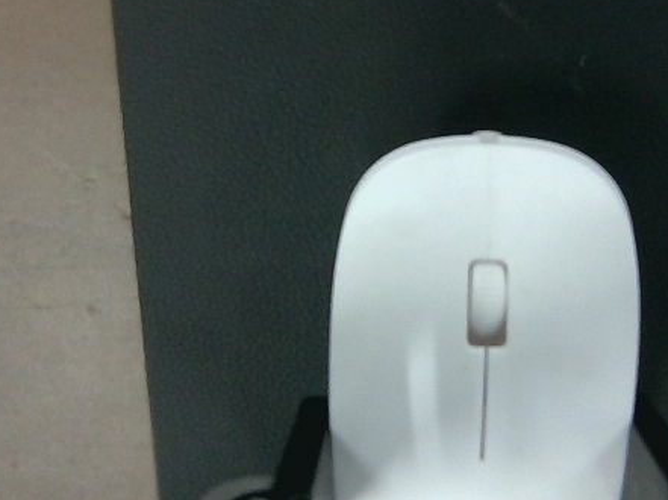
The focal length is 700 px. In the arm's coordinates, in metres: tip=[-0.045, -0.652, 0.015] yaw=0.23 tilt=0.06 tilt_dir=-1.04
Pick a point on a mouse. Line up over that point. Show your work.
Mouse: at (485, 315)
Where the gripper would land: (471, 429)
Gap right in the picture ≈ 0.001 m
Gap up in the picture ≈ 0.034 m
Picture right, in the arm's axes = (cos(yaw), sin(yaw)) = (cos(0.23), sin(0.23)) = (0.974, 0.228)
Picture up, in the arm's axes = (-sin(yaw), cos(yaw)) = (-0.228, 0.974)
Move = gap right × picture right + gap up × picture up = 0.001 × (0.974, 0.228) + 0.034 × (-0.228, 0.974) = (-0.007, 0.033) m
Target = tip + move = (-0.045, -0.652) + (-0.007, 0.033) = (-0.052, -0.619) m
Length of the move = √((-0.007)² + 0.033²) = 0.034 m
Lined up before the move (within 0.02 m)? 0.034 ≥ 0.02, so no
